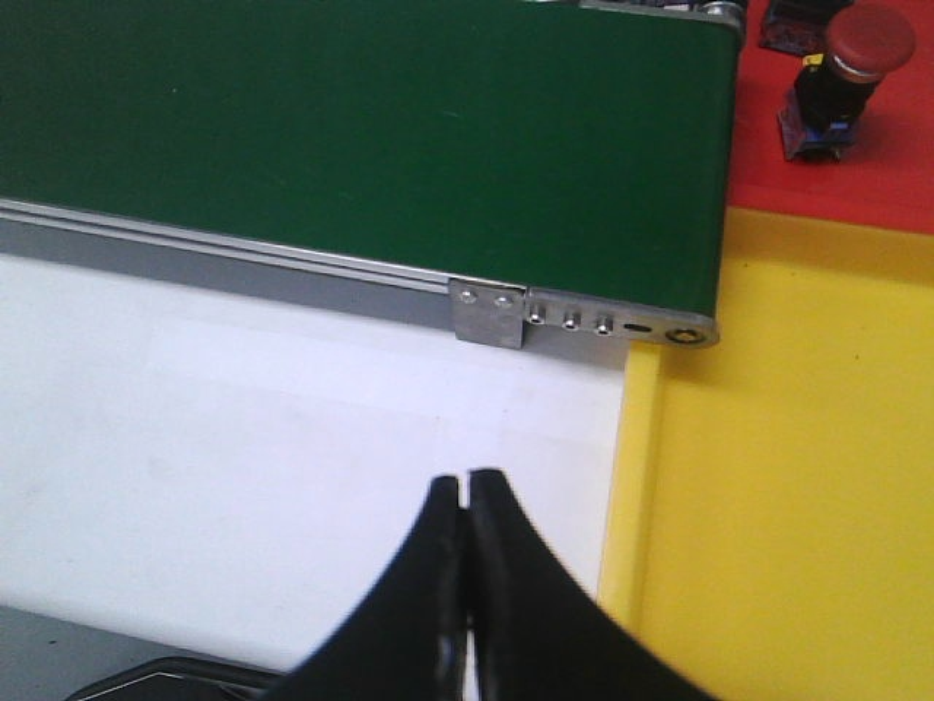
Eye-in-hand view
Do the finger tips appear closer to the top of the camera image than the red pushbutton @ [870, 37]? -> Nope.
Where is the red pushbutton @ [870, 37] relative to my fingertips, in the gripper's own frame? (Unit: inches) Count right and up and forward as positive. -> [+6.9, +3.2, +9.4]
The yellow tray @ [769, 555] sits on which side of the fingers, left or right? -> right
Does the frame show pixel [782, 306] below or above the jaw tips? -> Above.
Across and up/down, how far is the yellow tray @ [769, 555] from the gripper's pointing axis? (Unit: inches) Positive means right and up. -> [+5.2, -5.1]
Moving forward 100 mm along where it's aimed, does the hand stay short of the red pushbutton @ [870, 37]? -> Yep.
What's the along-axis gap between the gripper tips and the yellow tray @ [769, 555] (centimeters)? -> 16.0
